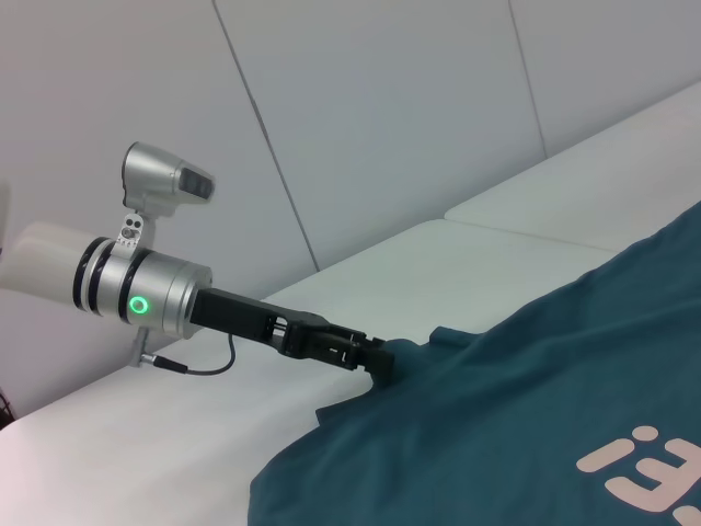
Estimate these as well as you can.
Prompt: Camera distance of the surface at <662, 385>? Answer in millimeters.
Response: Close to 408 millimeters.

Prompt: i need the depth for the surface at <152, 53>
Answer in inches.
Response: I'd say 31.0 inches.

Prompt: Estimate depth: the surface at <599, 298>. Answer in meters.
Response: 0.529 meters or so.

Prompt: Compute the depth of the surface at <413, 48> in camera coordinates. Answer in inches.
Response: 35.1 inches or so.

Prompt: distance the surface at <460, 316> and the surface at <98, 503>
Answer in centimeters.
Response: Roughly 33.4 centimeters.

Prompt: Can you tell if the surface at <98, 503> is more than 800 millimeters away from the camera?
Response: No

